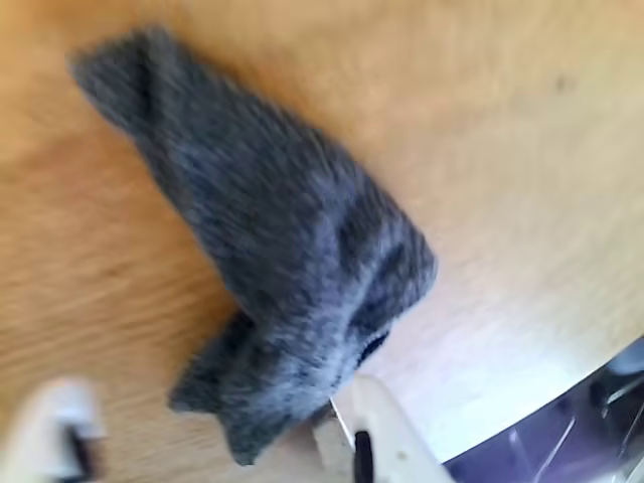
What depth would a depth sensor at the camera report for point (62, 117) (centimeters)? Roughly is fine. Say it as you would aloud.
eight centimetres
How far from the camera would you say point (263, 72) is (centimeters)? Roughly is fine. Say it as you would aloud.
eight centimetres
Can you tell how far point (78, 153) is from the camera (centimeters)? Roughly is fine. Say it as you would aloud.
eight centimetres
